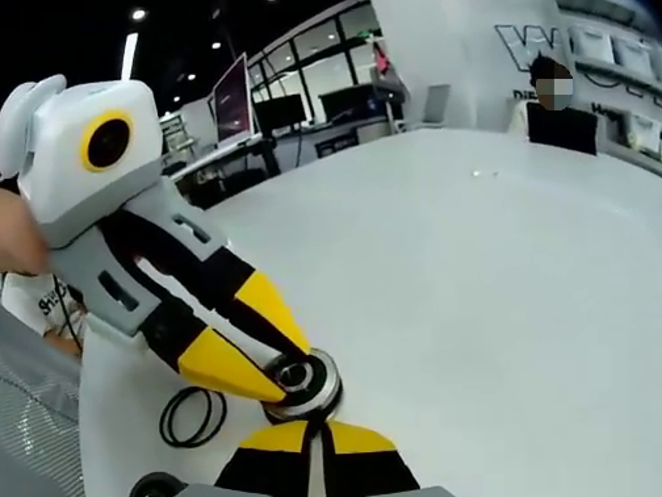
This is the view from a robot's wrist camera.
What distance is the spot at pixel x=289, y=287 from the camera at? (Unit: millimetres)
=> Roughly 228 millimetres.
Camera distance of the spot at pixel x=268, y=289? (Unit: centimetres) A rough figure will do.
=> About 13 centimetres from the camera.
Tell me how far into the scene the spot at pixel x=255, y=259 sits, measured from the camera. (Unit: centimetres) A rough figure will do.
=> That's 29 centimetres.
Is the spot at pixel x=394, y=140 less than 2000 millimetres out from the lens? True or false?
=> True.
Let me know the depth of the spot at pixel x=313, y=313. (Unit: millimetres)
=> About 192 millimetres from the camera.
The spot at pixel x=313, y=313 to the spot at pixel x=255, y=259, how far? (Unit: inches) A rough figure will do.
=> It comes to 5 inches.
